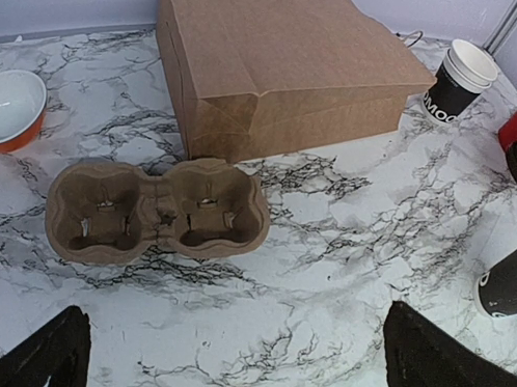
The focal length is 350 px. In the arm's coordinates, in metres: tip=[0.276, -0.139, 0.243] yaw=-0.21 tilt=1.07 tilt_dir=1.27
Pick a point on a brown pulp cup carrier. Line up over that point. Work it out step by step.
Brown pulp cup carrier: at (156, 220)
Spot straight below the gripper: (196, 354)
Gap right in the image: about -0.043 m
Gap up in the image: about 0.118 m
Image right, in the arm's axes = (cos(yaw), sin(yaw)) = (cos(-0.21), sin(-0.21)) = (0.978, -0.208)
Image up, in the arm's axes = (-sin(yaw), cos(yaw)) = (0.208, 0.978)
Move = gap right * image right + gap up * image up = -0.043 * (0.978, -0.208) + 0.118 * (0.208, 0.978) = (-0.018, 0.124) m
New position = tip + move = (0.276, -0.139) + (-0.018, 0.124) = (0.258, -0.015) m
Distance to move = sqrt((-0.018)^2 + 0.124^2) = 0.125 m
Lined up already (within 0.02 m)? 0.125 >= 0.02, so no
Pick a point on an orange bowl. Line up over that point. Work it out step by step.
Orange bowl: at (2, 108)
Spot straight below the gripper: (196, 354)
Gap right in the image: about -0.265 m
Gap up in the image: about 0.252 m
Image right, in the arm's axes = (cos(yaw), sin(yaw)) = (cos(-0.21), sin(-0.21)) = (0.978, -0.208)
Image up, in the arm's axes = (-sin(yaw), cos(yaw)) = (0.208, 0.978)
Move = gap right * image right + gap up * image up = -0.265 * (0.978, -0.208) + 0.252 * (0.208, 0.978) = (-0.207, 0.302) m
New position = tip + move = (0.276, -0.139) + (-0.207, 0.302) = (0.069, 0.163) m
Distance to move = sqrt((-0.207)^2 + 0.302^2) = 0.366 m
Lined up already (within 0.02 m)? 0.366 >= 0.02, so no
